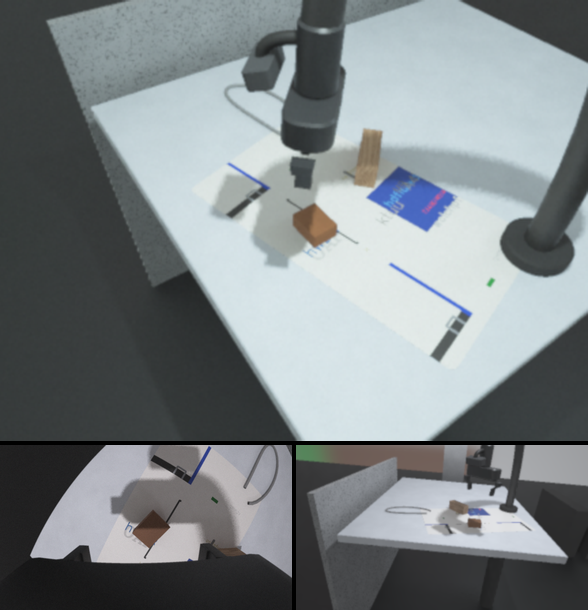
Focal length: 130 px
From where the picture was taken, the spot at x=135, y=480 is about 23 centimetres away.
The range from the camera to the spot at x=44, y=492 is 84 centimetres.
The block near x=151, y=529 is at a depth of 22 centimetres.
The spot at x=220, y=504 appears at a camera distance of 23 centimetres.
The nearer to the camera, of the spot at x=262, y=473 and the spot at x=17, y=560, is the spot at x=262, y=473.
